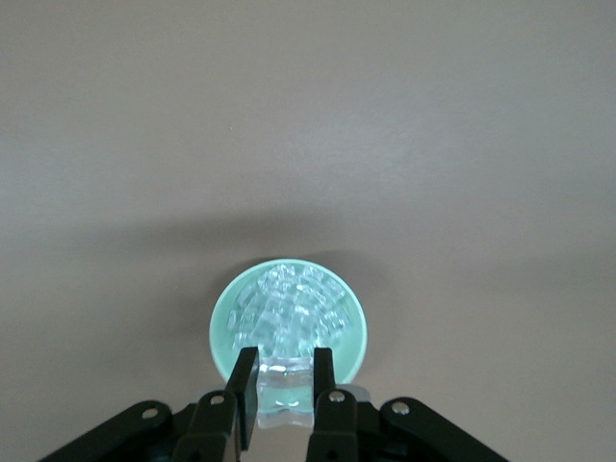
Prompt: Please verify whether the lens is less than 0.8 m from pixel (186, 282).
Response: yes

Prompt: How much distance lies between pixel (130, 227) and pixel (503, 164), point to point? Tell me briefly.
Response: My estimate is 0.359 m.

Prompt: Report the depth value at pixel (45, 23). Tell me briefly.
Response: It's about 0.329 m away.

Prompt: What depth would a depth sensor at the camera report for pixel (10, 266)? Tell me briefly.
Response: About 0.355 m.

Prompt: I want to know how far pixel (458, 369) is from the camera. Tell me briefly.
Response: Somewhere near 0.374 m.

